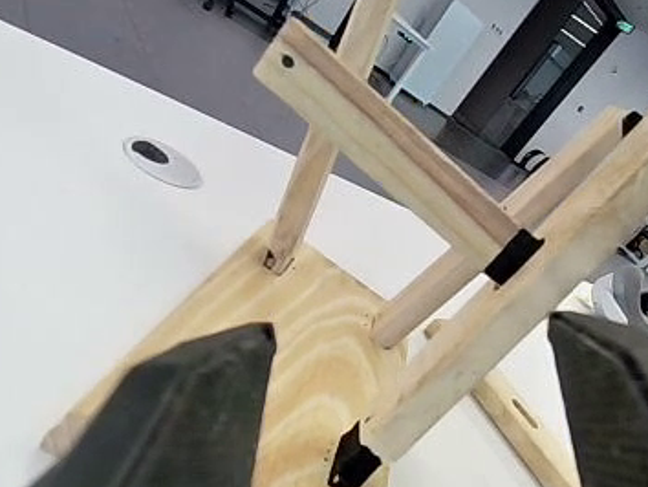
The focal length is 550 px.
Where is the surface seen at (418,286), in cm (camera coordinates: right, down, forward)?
(6.3, 2.8, 35.9)

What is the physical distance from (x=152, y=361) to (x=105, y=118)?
0.417m

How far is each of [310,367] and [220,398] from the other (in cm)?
24.1

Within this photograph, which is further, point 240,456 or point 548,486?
point 548,486

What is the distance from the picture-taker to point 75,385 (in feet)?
0.810

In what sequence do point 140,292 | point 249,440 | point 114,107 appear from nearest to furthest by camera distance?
1. point 249,440
2. point 140,292
3. point 114,107

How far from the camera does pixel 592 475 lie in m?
0.074

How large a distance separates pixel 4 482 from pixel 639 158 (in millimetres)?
252

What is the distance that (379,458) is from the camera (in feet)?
0.760

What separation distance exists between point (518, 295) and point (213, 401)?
0.157m

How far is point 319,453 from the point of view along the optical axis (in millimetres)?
258

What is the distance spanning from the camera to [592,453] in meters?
0.074

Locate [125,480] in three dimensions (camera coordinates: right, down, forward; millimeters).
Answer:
(-20, 24, 56)

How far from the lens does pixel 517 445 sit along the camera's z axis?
0.424 metres

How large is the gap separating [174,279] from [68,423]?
136 millimetres

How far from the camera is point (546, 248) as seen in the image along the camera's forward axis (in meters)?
0.204

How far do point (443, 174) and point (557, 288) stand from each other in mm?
64

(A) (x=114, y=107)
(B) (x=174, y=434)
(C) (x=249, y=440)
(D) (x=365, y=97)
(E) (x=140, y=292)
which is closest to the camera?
(B) (x=174, y=434)

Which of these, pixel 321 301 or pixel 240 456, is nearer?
pixel 240 456

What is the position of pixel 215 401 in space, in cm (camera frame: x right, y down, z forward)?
(-1.5, 2.2, 7.5)

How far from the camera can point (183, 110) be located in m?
0.555

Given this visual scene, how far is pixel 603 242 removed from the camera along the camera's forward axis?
0.636ft

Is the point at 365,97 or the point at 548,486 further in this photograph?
the point at 548,486
